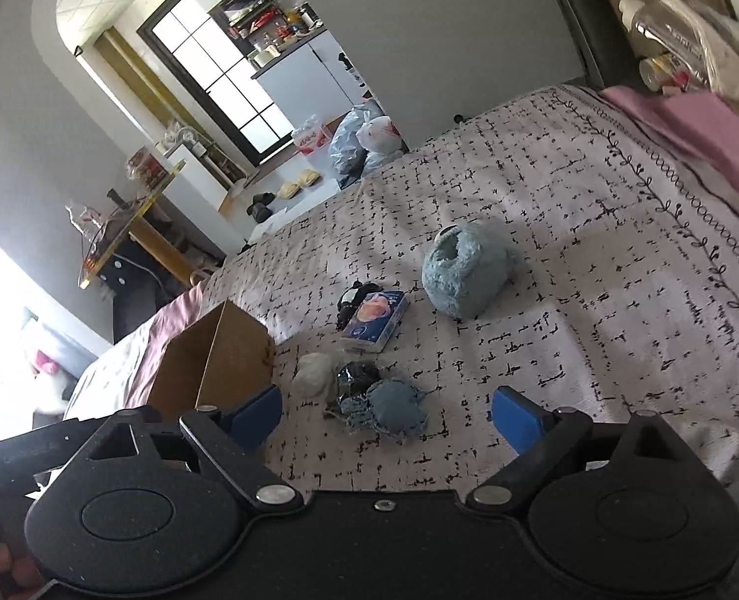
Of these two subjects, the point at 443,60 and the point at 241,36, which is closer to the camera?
the point at 443,60

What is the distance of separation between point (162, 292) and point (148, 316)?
0.126m

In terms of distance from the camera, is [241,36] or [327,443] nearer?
[327,443]

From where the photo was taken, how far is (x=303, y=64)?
2199 mm

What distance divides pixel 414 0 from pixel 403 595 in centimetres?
156.7

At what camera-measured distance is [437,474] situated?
0.842ft

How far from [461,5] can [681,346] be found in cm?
146.4

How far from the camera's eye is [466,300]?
1.040ft

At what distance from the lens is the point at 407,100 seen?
137.1cm

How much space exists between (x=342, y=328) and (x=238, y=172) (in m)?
3.206

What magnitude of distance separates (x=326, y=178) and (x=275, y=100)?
983 millimetres

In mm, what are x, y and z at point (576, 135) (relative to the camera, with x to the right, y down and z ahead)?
(261, -211, 381)

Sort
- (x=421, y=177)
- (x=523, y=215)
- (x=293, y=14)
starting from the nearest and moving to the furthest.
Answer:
(x=523, y=215) < (x=421, y=177) < (x=293, y=14)

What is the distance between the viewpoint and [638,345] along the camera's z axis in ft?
0.722

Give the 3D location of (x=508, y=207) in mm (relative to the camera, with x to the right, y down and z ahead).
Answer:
(164, -110, 406)

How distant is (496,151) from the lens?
1.558 ft

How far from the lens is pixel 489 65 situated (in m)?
1.234

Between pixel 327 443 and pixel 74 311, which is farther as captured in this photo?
pixel 74 311

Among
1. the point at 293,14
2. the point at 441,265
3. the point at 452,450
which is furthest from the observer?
the point at 293,14

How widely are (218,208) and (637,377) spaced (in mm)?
3105

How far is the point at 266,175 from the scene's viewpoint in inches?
115.49

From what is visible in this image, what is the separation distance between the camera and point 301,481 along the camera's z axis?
12.65 inches

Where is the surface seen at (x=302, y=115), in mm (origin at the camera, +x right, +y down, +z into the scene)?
(-513, -1385, 2496)
